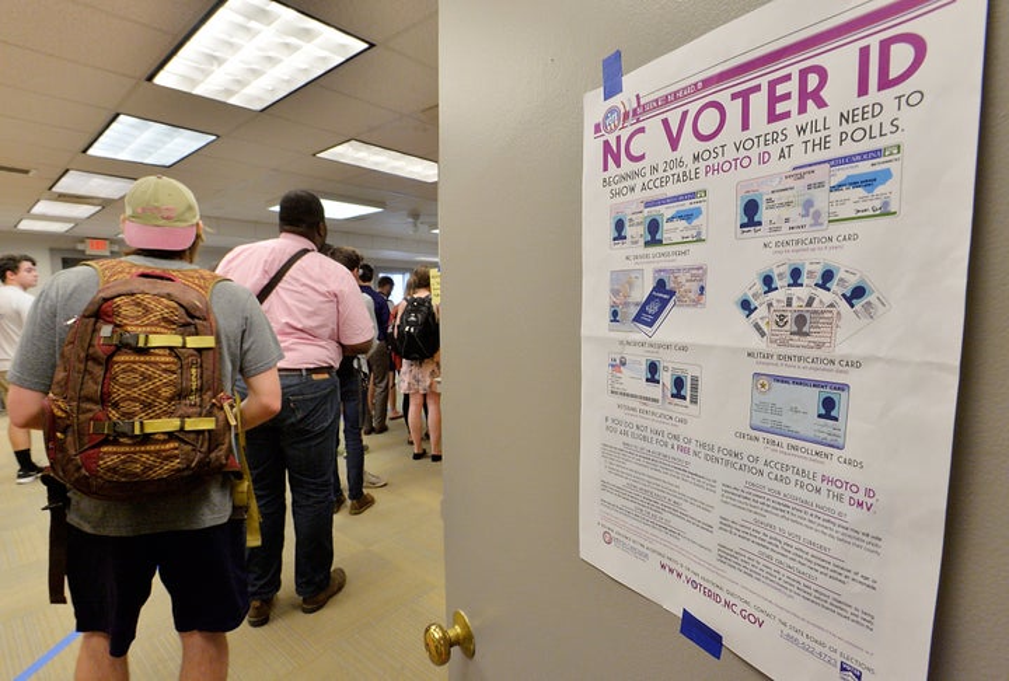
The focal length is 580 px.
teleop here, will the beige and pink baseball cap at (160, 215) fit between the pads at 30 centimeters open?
yes

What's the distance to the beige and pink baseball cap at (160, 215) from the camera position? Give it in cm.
143.2 centimeters

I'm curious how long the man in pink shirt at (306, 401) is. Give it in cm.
153.6 centimeters

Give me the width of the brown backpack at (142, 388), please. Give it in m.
0.386 meters

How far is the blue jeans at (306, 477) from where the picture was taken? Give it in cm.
215.5 centimeters

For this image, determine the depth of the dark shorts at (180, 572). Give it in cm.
144.4 centimeters

